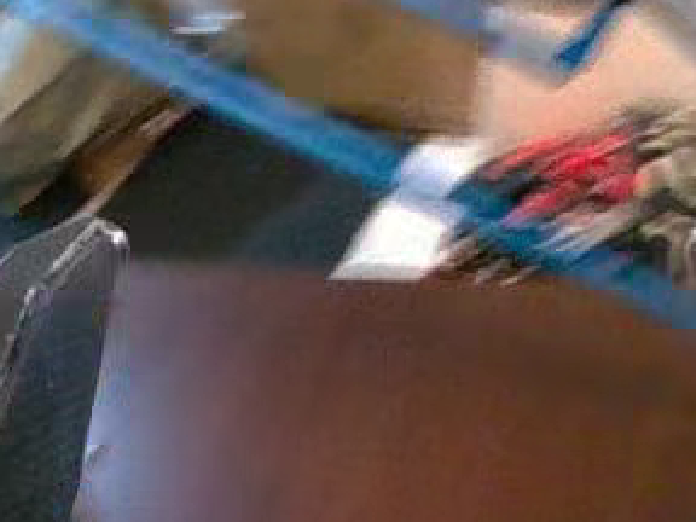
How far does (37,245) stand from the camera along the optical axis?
0.322ft

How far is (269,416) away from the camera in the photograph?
0.461 meters

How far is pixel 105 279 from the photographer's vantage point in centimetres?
10.8

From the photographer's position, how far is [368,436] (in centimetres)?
43.3

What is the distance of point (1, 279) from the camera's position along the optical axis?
91 millimetres

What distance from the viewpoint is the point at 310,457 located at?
1.438 ft

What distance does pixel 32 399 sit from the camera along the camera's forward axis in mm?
84
